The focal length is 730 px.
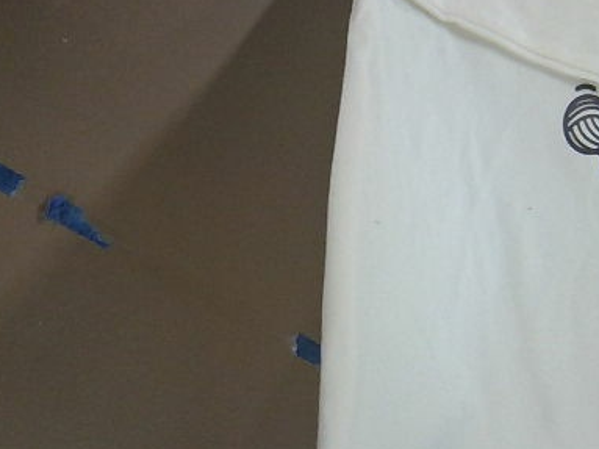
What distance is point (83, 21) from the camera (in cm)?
30.1

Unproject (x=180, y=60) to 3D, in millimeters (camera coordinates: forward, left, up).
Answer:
(315, 52, 72)

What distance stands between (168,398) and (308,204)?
0.359 ft

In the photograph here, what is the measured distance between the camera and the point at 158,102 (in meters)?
0.314

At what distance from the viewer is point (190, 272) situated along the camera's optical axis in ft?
1.076

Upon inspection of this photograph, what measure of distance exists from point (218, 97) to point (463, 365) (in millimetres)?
171

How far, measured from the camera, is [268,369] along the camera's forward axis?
13.58 inches

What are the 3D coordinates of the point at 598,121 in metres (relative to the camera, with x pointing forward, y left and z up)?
(0.371, -0.150, 0.052)

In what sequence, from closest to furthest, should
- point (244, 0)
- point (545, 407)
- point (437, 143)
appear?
point (244, 0) → point (437, 143) → point (545, 407)

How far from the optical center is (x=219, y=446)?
1.126 ft

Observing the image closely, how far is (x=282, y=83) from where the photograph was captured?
329mm

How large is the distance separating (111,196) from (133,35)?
0.071m

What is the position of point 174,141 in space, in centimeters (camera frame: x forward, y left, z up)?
(31.9, 5.5, 3.7)

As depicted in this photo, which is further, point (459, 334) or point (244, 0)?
point (459, 334)

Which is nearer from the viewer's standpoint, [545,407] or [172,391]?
[172,391]

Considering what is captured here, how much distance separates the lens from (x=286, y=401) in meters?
0.350

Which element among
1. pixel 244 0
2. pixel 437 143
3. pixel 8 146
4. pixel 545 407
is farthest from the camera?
pixel 545 407

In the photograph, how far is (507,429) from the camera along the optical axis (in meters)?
0.364

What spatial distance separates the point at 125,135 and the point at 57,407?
123mm

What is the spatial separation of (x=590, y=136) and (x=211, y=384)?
0.223 metres

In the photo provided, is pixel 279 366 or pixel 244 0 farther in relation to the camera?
pixel 279 366

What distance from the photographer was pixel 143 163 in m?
0.316

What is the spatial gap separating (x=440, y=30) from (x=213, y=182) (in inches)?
5.02
